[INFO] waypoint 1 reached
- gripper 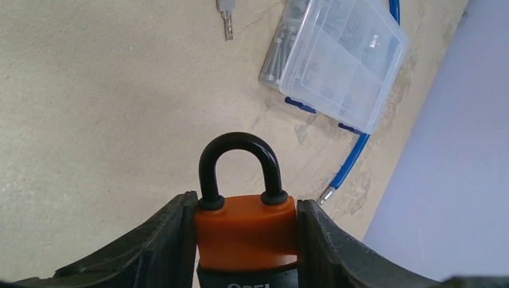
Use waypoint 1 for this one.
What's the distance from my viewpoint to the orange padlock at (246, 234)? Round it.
It's about 5 inches away.
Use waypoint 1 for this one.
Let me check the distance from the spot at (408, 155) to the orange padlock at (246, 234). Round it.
Looks like 26 inches.
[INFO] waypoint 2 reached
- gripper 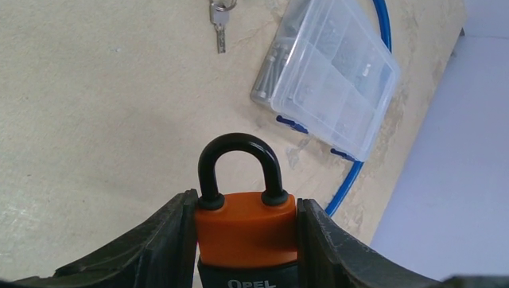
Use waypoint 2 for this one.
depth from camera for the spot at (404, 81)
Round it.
Close to 22 inches.
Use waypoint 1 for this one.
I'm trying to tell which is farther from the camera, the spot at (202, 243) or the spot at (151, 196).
Looks like the spot at (151, 196).
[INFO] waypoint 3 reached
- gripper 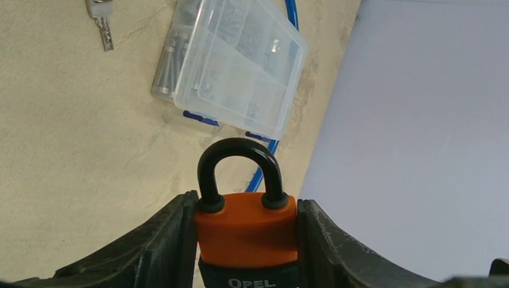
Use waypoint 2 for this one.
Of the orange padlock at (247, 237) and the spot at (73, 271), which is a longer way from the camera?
I'd go with the orange padlock at (247, 237).
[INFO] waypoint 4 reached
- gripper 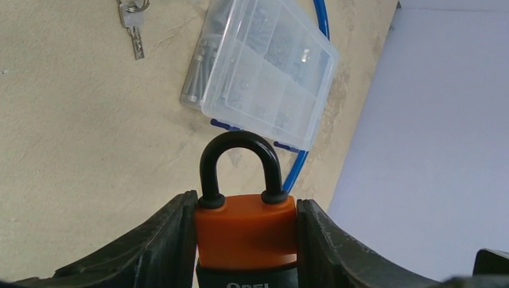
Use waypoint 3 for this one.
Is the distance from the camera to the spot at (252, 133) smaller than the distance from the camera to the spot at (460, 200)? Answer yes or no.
Yes.
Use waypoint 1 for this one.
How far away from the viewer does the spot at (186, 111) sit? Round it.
It's 11 inches away.
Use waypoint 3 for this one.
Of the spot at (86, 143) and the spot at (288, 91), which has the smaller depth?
The spot at (86, 143), it seems.
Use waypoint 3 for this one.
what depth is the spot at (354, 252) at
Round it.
3 inches.
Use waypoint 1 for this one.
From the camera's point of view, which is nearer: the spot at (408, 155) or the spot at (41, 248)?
The spot at (41, 248) sits closer.
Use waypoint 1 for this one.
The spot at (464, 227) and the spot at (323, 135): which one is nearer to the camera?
The nearer one is the spot at (323, 135).
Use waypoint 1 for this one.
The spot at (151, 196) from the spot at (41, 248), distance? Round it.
Just about 3 inches.
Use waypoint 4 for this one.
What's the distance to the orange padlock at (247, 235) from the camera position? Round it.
About 5 inches from the camera.
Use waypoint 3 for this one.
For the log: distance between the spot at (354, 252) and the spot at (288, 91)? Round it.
Just about 14 inches.
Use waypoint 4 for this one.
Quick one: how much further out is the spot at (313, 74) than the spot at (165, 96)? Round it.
That's about 4 inches.
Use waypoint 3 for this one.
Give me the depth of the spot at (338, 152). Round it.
It's roughly 29 inches from the lens.
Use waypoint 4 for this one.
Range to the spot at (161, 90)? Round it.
I'd say 11 inches.
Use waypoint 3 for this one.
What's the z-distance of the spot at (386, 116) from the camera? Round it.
Estimated at 28 inches.
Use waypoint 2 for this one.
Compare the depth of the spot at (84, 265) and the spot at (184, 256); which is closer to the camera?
That's the spot at (84, 265).
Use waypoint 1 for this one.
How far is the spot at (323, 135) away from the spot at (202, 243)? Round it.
Straight line: 13 inches.
